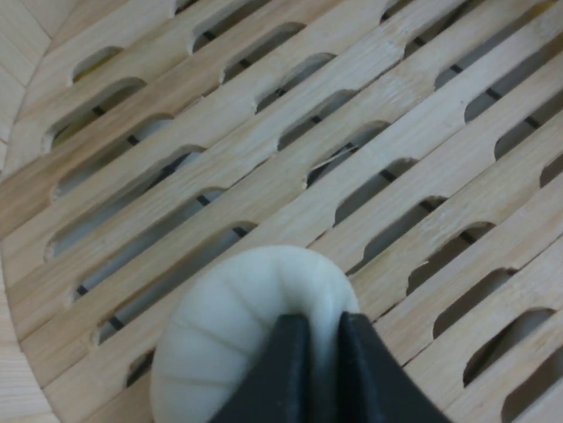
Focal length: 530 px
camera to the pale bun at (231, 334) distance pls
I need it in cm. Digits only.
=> 12
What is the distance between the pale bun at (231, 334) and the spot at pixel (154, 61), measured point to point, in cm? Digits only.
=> 12
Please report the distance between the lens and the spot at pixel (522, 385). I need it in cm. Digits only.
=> 15
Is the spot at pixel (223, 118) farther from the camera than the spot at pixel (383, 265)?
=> Yes
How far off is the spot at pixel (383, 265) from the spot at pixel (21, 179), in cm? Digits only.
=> 13
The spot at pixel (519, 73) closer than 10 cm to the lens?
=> No
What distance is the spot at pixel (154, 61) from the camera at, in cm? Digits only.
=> 20
